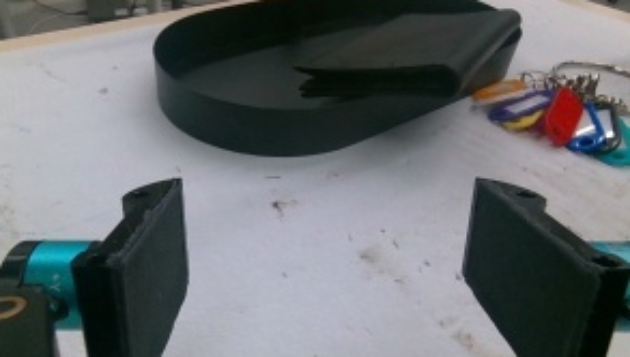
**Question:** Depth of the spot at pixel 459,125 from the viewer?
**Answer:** approx. 12.1 inches

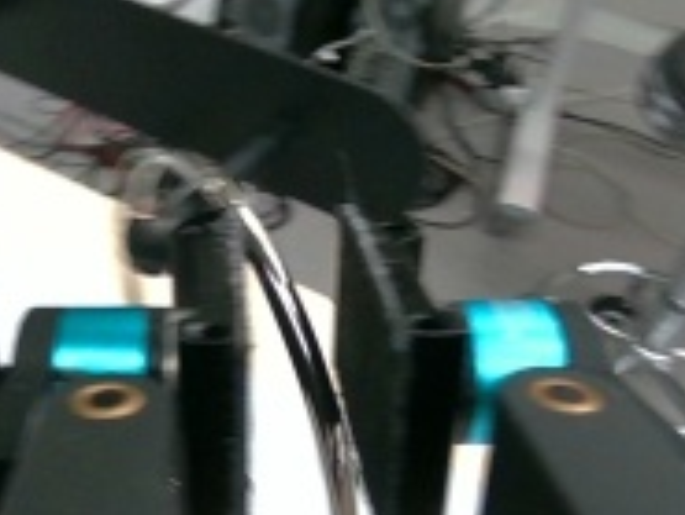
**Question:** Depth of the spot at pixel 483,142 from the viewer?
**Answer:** approx. 71.4 inches

